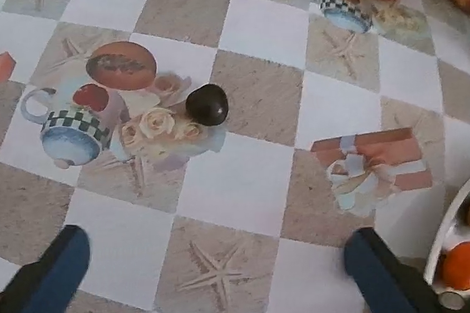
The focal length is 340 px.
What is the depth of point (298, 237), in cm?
20.6
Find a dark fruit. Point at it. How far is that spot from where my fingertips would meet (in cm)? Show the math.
Where the fingertips would meet: at (214, 220), depth: about 13.1 cm
Dark fruit: at (208, 102), depth: about 21.6 cm
Ahead = object depth - fingertip depth = 21.6 - 13.1 = 8.5 cm
Right of the fingertips: about -0.4 cm
Down from the fingertips: about -5.3 cm
Total distance = sqrt(ahead^2 + right^2 + down^2) = sqrt(8.5^2 + (-0.4)^2 + (-5.3)^2) = 10.0 cm
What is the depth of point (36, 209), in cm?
19.6
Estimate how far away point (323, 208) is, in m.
0.214
